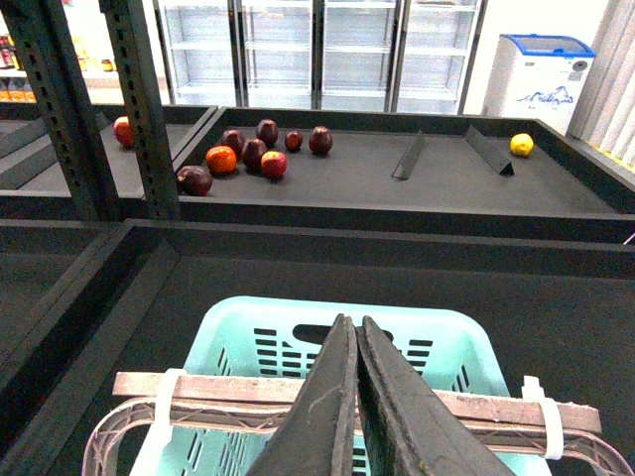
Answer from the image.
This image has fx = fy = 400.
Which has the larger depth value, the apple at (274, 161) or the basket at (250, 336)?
apple
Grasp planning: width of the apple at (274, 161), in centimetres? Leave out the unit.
7.3
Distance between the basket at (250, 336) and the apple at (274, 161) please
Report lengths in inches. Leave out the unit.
31.5
